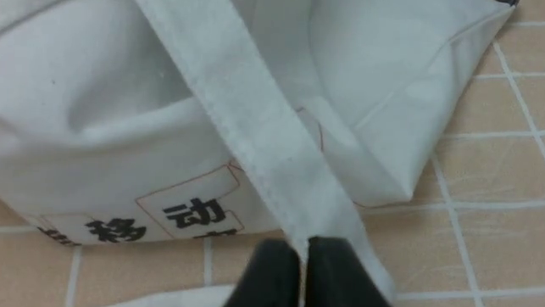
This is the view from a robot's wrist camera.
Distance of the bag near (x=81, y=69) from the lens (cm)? 19.7 cm
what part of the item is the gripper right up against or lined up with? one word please strap
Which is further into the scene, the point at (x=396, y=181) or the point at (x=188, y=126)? the point at (x=396, y=181)
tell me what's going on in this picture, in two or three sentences a white bag with a long strap is lying on a tan tiled floor with pale grout lines. the bag has dark chinese characters and thin red outlines printed near its lower edge. the dark tips of a gripper poke in from the bottom, by the strap.
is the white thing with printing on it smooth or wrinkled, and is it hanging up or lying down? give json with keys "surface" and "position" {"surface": "wrinkled", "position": "lying down"}
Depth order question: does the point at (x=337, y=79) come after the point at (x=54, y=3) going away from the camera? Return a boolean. true
